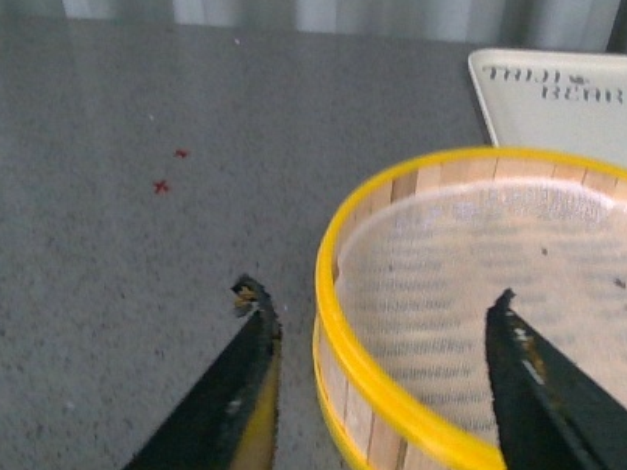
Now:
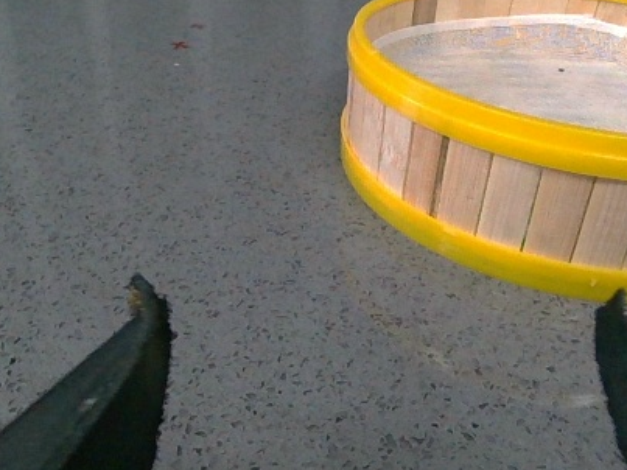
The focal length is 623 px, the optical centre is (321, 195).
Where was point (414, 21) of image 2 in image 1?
[393, 199]
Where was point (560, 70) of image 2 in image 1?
[544, 252]
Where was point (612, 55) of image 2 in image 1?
[599, 226]
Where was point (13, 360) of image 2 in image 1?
out of view
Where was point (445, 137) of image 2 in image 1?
[404, 439]
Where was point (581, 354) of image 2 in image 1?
out of view
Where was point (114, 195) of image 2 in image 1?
[81, 436]
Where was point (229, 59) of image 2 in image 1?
[210, 208]
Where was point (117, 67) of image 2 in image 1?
[96, 225]
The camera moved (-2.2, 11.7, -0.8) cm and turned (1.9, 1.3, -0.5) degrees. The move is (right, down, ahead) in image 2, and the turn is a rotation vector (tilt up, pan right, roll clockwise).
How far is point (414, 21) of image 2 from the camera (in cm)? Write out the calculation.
Match in image 1: (393, 199)
Lens distortion: small
Corrected for the turn = (393, 199) rotated by (-1.9, -1.3, 0.5) degrees = (379, 220)
Shift in y = 220 − 21 = 199 px
Pixels from centre = 220 − 195 = 25 px
Depth = (focal length × move down − pixels from centre × move ahead) ÷ shift = (623 × 11.7 − 25 × (-0.8)) ÷ 199 = (7289.1 − (-20)) ÷ 199 = 7309.1 ÷ 199 = 36.7 cm
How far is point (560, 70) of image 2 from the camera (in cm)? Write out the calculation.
Match in image 1: (544, 252)
Lens distortion: small
Corrected for the turn = (544, 252) rotated by (-1.9, -1.3, 0.5) degrees = (528, 274)
Shift in y = 274 − 70 = 204 px
Pixels from centre = 274 − 195 = 79 px
Depth = (focal length × move down − pixels from centre × move ahead) ÷ shift = (623 × 11.7 − 79 × (-0.8)) ÷ 204 = (7289.1 − (-63.2)) ÷ 204 = 7352.3 ÷ 204 = 36.0 cm
